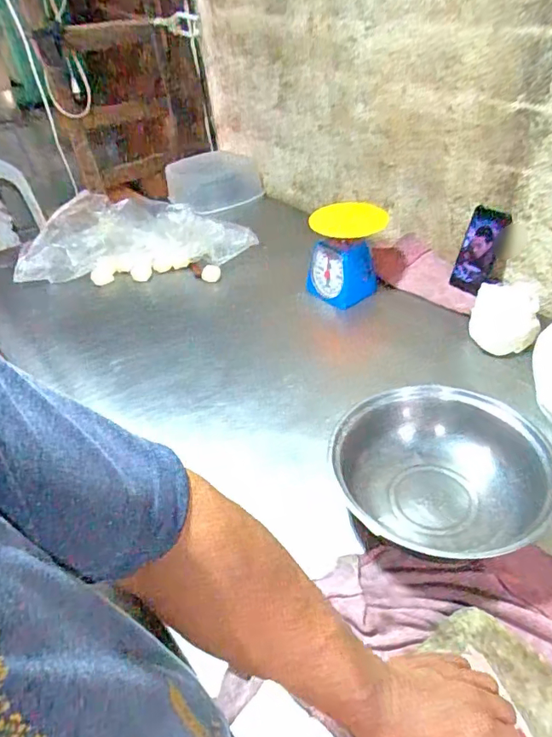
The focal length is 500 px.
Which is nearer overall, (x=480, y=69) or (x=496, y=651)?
(x=496, y=651)

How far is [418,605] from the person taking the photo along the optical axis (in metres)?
0.557

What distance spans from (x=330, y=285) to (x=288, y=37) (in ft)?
2.013

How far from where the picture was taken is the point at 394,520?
67.1 centimetres

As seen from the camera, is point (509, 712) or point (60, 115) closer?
point (509, 712)

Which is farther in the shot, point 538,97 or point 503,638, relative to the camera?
point 538,97

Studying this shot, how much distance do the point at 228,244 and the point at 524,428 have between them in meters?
0.826

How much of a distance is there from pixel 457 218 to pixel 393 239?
0.599ft

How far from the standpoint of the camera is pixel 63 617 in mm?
215

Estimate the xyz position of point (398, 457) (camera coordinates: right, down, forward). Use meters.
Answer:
(0.180, 0.131, 0.728)

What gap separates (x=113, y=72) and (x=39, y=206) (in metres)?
0.961

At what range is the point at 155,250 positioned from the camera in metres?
1.263

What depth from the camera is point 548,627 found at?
51.5 centimetres

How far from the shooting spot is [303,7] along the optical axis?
43.75 inches

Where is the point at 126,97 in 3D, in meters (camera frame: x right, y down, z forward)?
(-0.481, -0.873, 1.687)

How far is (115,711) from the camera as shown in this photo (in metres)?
0.230

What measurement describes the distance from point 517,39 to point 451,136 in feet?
0.665

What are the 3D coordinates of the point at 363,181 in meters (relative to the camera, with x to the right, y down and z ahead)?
(0.215, -0.452, 1.239)

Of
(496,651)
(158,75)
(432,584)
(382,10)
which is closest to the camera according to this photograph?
(496,651)

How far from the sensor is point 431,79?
984mm

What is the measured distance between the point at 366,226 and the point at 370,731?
34.06 inches

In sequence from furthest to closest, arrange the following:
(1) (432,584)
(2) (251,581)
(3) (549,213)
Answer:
(3) (549,213)
(1) (432,584)
(2) (251,581)

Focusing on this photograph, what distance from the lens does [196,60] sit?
1.470 m
